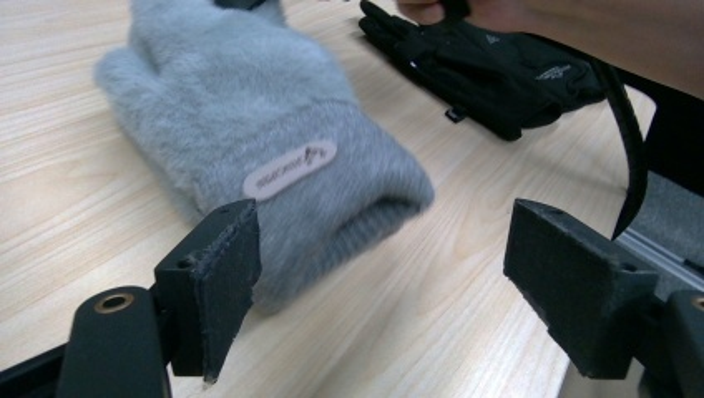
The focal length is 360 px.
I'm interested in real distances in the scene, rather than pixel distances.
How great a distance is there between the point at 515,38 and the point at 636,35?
0.222m

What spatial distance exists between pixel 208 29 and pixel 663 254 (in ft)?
4.135

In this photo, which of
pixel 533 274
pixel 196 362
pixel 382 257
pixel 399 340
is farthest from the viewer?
pixel 382 257

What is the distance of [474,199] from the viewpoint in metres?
0.229

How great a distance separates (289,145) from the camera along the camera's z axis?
0.152 meters

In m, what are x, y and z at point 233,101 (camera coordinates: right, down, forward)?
(-0.054, -0.044, 0.165)

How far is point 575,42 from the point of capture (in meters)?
0.207

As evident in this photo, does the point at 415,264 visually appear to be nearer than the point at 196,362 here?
No

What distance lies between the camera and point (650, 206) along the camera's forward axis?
1.118m

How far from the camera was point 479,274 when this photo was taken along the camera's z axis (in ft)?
0.626

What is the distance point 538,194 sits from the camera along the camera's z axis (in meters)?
0.243

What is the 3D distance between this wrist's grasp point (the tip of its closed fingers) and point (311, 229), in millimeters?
44

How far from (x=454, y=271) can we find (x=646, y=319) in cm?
12.5

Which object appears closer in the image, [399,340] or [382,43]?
[399,340]

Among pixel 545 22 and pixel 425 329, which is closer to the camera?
pixel 425 329

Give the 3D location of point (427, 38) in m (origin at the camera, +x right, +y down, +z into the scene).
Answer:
(0.074, -0.154, 0.346)

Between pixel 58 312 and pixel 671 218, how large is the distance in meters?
1.458

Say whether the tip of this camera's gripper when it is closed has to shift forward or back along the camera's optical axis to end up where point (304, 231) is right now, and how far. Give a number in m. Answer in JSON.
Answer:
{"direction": "forward", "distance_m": 0.034}

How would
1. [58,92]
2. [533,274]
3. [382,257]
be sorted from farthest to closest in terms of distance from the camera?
[58,92], [382,257], [533,274]

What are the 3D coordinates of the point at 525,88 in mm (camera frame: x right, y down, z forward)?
(148, -93, 303)

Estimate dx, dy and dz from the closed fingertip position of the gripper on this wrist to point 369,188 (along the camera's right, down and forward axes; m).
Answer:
(-0.003, -0.011, 0.037)

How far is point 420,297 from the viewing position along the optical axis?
176 mm

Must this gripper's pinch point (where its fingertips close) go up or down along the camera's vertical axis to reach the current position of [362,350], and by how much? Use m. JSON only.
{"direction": "down", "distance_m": 0.059}

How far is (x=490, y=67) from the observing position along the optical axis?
0.318 meters

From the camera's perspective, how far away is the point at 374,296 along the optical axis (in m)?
0.172

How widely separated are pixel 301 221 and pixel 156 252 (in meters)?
0.076

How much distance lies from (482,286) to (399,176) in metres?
0.080
